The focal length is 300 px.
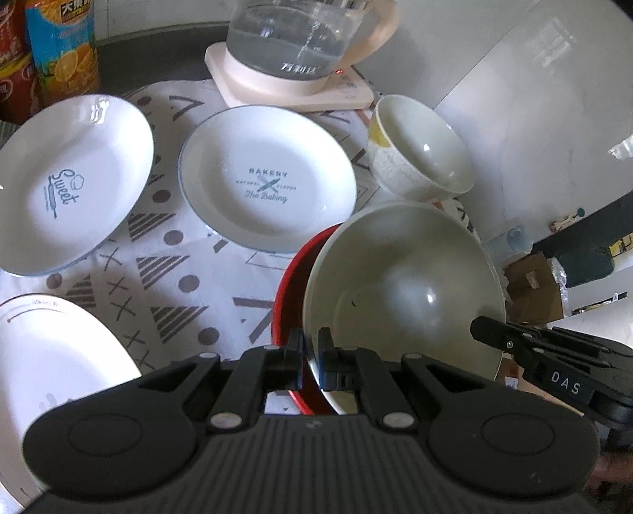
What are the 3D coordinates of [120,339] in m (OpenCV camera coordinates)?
(-0.153, 0.060, 0.195)

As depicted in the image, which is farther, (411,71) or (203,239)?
(411,71)

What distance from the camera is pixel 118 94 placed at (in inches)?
10.17

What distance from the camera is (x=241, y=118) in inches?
11.18

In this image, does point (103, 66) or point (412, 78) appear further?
point (412, 78)

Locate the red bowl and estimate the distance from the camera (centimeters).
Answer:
(286, 300), 18.1 centimeters

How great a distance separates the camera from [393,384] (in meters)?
0.08

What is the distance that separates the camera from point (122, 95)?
0.26 m

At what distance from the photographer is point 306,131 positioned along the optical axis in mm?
309

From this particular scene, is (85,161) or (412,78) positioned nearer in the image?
(85,161)

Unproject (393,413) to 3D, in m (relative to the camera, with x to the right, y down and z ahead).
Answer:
(0.019, 0.035, 0.062)

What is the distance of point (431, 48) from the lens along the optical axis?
56.1 cm

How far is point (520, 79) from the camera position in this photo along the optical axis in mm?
592

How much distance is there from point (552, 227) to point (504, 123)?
1.183ft

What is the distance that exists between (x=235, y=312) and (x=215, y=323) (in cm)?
2.0

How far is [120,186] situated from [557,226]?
3.423ft

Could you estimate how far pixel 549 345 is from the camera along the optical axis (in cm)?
13.3

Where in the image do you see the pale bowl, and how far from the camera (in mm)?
(403, 285), 225 mm

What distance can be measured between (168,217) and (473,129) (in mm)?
973
